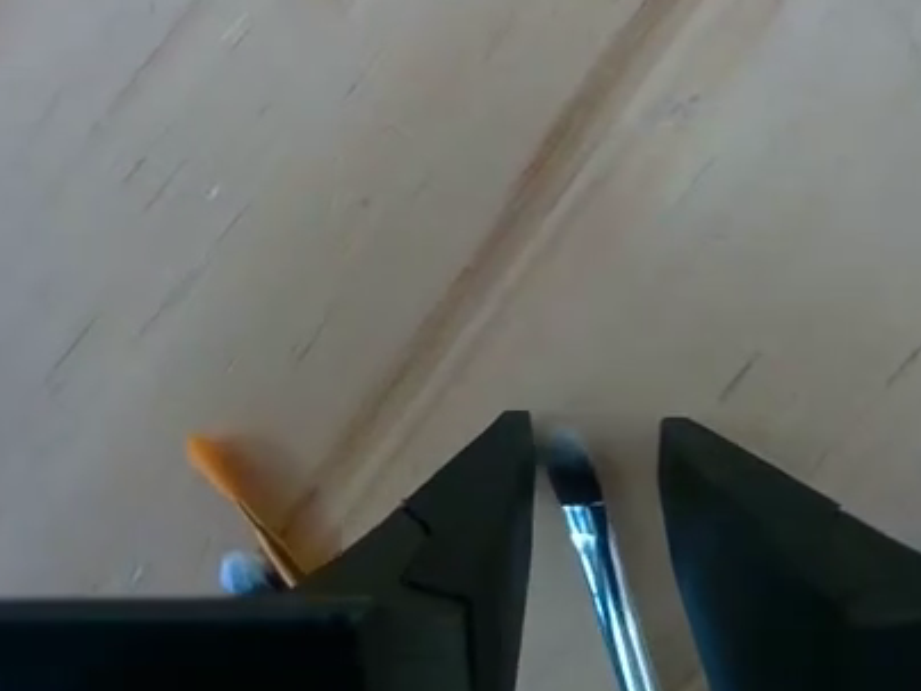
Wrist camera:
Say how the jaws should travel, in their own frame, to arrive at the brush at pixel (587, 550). Looks like 2 millimetres left, 13 millimetres down and 7 millimetres back.
